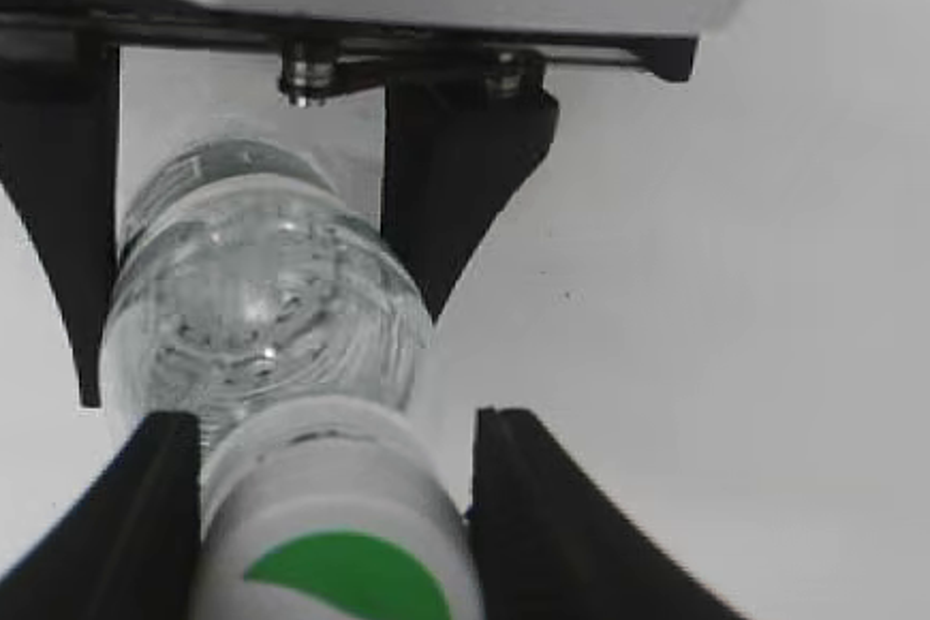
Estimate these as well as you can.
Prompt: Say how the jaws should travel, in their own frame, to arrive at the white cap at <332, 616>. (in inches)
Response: 0.0 inches to the left; 0.0 inches down; 0.8 inches back

